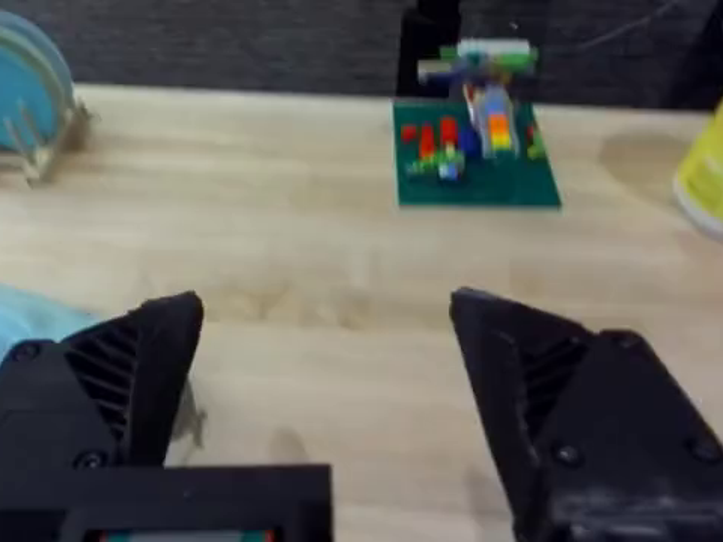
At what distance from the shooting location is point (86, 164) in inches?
22.35

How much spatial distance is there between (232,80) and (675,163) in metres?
1.83

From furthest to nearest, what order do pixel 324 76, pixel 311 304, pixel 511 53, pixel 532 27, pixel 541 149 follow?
pixel 532 27 → pixel 324 76 → pixel 541 149 → pixel 511 53 → pixel 311 304

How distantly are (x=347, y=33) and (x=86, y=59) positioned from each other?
1085 mm

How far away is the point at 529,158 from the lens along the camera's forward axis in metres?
0.59

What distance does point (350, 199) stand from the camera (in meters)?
0.55

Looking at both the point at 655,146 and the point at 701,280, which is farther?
the point at 655,146

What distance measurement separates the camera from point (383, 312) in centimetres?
47.3

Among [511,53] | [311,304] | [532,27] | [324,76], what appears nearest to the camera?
[311,304]

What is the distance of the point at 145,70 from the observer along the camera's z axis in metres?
2.14

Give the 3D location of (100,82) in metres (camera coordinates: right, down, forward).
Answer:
(-1.028, -0.745, 2.090)

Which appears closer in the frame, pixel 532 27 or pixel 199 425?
pixel 199 425

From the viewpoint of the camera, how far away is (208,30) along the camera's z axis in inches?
91.26

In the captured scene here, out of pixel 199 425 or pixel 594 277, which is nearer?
pixel 199 425

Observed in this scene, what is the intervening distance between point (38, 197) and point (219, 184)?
0.18m

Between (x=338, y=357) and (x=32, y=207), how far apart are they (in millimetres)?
349

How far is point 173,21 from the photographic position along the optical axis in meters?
2.35

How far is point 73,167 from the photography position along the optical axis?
564 millimetres

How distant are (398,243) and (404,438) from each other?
185 mm

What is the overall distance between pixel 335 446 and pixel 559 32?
2380 mm

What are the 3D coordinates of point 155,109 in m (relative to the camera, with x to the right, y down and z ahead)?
(-0.240, -0.190, 0.626)

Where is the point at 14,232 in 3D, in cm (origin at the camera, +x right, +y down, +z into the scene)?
(-33.5, -3.7, 51.0)

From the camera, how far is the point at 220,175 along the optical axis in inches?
22.23
